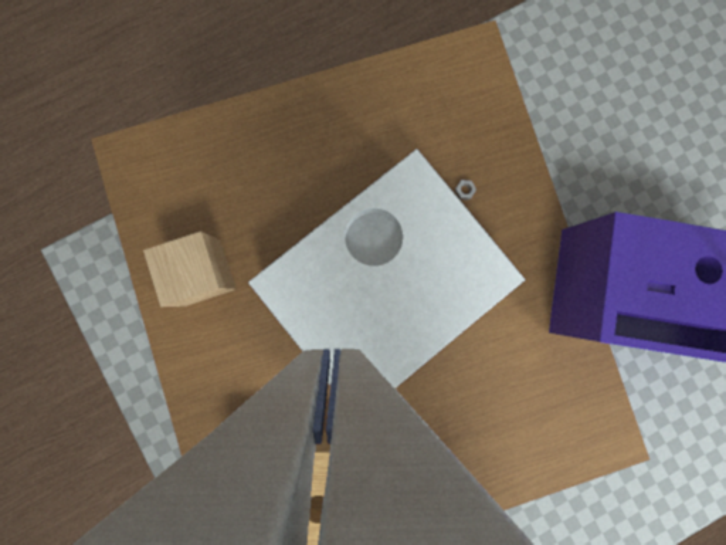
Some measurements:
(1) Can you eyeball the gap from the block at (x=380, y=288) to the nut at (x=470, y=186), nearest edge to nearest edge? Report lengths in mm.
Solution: 21
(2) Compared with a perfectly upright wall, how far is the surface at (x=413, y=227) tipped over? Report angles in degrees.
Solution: 90
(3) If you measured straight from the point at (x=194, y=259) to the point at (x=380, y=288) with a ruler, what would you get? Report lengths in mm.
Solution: 152
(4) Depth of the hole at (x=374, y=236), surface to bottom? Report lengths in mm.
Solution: 21
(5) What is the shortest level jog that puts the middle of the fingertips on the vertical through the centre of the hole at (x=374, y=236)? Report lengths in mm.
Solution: 67
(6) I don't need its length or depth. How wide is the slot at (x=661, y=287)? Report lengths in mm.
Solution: 8
